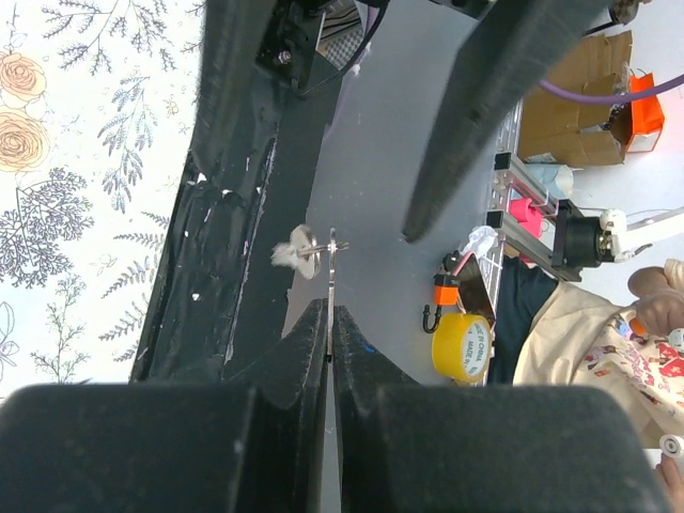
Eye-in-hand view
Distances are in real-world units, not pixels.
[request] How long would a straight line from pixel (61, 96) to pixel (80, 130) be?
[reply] 2.3 cm
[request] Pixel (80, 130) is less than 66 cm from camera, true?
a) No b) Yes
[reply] b
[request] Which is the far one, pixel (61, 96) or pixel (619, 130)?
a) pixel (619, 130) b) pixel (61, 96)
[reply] a
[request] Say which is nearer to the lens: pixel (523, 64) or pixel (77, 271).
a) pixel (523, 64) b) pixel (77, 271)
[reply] a
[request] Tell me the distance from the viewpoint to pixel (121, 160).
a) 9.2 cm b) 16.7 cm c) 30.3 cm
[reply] c
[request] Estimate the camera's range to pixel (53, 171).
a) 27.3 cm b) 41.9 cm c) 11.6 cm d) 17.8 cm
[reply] a
